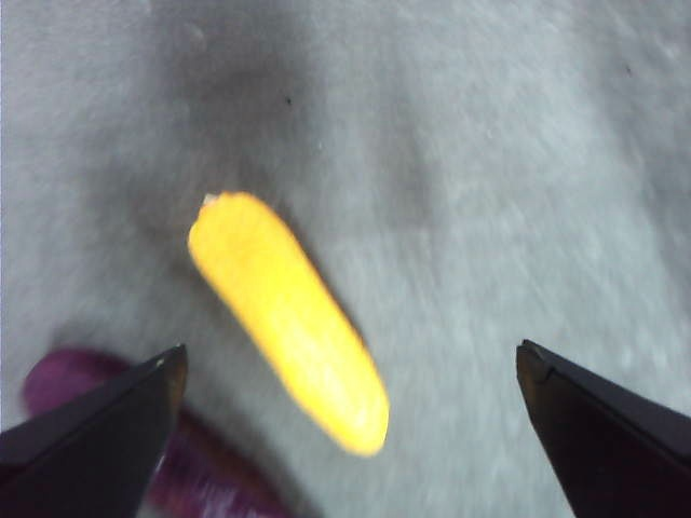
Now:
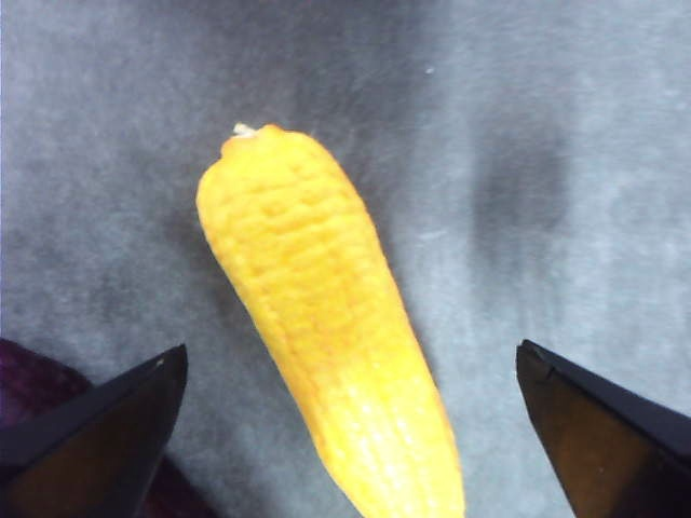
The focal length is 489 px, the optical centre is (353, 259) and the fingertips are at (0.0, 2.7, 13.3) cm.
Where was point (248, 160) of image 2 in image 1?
[218, 218]
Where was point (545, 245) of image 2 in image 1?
[418, 238]
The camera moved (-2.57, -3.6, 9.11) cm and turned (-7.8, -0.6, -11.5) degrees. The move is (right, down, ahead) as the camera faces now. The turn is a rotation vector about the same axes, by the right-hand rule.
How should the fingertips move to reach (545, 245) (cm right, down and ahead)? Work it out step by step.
Match in image 1: (418, 238)
Lens distortion: small
Corrected for the turn = (418, 238) rotated by (7.8, 0.6, 11.5) degrees = (434, 185)
Shift in x = 434 - 545 = -111 px
Pixels from centre = 434 - 353 = 81 px
Depth = (focal length * move right - pixels from centre * move ahead) / shift = (489 * (-2.57) - 81 * 9.11) / (-111) = (-1256.73 - 737.91) / (-111) = -1994.64 / (-111) = 18.0 cm
Right of the camera = (x - centre x) * depth / focal length = (545 - 353) * 18.0 / 489 = 7.1 cm
Down from the camera = (y - centre y) * depth / focal length = (245 - 259) * 18.0 / 489 = -0.5 cm
From the fingertips = (right, down, depth) - fingertips = (7.1, -0.5, 18.0) - (0.0, 2.7, 13.3) = (7.1, -3.2, 4.7) cm
Between the fingers? no
